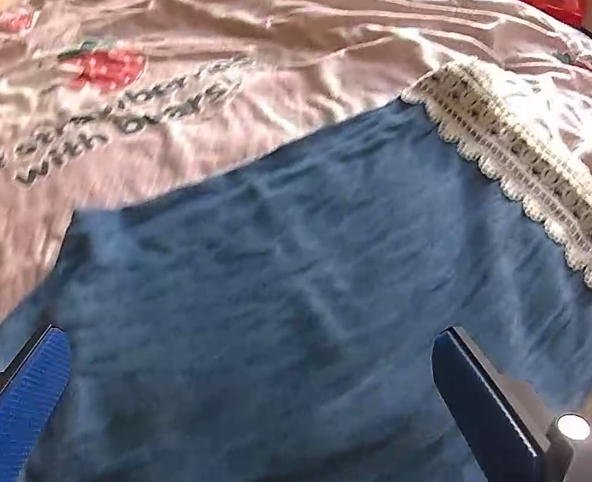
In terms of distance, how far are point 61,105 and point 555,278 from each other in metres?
0.366

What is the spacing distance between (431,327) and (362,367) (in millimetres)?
39

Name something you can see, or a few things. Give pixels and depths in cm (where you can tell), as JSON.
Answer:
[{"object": "white lace hem", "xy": [541, 177]}, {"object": "pink strawberry bedspread", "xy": [111, 32], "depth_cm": 38.8}]

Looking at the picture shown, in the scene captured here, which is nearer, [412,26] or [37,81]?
[37,81]

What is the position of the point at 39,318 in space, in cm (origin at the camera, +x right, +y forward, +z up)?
(-12.3, 19.1, -4.0)

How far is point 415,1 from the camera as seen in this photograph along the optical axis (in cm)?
42.4

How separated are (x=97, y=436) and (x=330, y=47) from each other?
0.345m

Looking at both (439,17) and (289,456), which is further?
(439,17)

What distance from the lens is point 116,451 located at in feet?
0.522

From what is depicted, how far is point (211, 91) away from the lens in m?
0.330

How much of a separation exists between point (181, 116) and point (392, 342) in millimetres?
220

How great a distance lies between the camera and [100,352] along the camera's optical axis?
0.602ft

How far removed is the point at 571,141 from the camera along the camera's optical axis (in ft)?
0.959

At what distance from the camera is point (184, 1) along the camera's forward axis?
1.330 ft

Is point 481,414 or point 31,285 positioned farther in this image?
point 31,285

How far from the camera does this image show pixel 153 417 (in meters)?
0.167

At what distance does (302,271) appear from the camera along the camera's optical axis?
0.692 ft

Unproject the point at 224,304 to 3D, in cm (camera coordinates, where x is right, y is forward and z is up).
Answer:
(-3.1, 19.7, -2.8)
